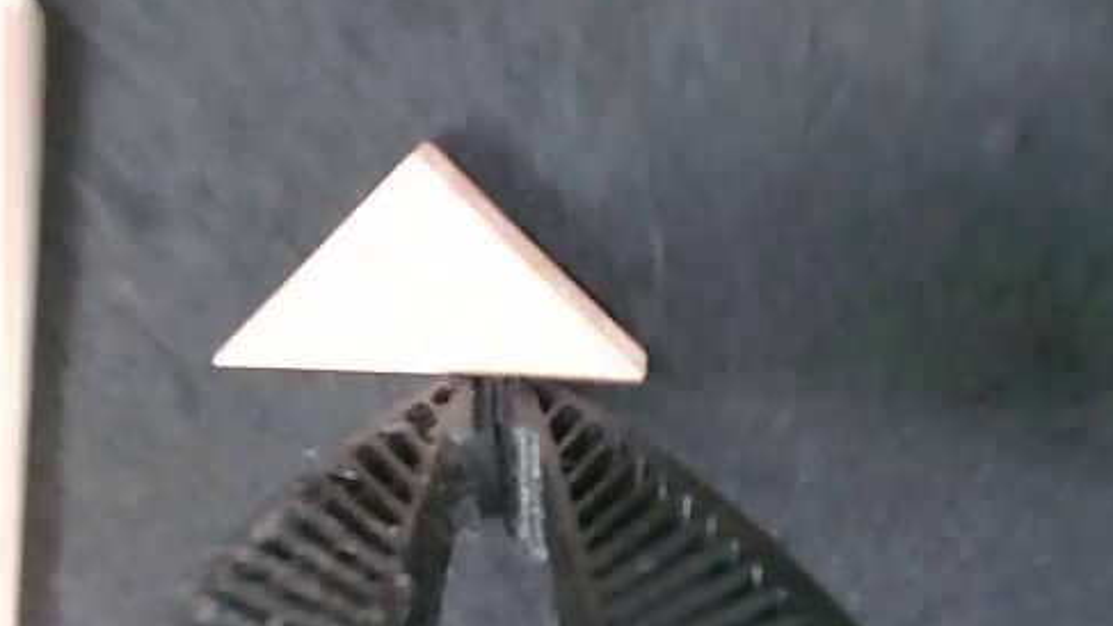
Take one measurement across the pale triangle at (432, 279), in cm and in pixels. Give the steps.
Physical size: about 2.6 cm
Edges: (429, 373), (438, 147)
Apparent size = sqrt((438 - 429)^2 + (373 - 147)^2) = 226 px
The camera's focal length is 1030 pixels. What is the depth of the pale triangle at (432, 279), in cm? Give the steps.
Depth = focal length * physical size / apparent size = 1030 * 2.6 / 226 = 11.8 cm
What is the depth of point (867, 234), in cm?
11.4
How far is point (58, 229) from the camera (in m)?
0.118
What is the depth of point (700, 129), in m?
0.109
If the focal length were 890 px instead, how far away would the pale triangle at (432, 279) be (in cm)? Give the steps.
Depth = focal length * physical size / apparent size = 890 * 2.6 / 226 = 10.2 cm
